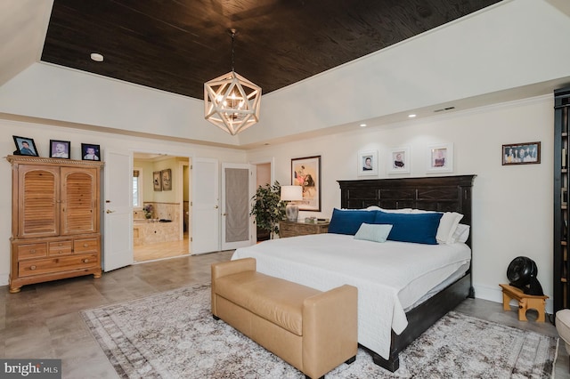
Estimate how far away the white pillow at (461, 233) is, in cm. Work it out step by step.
Edge pixels: (461, 223), (461, 243)
Physical size ≈ 23.4 cm
Size in pixels = 243 − 223 = 20 px
Focal length ≈ 300 px
Distance = focal length × physical size / size in pixels = 300 × 23.4 / 20 = 351.0 cm
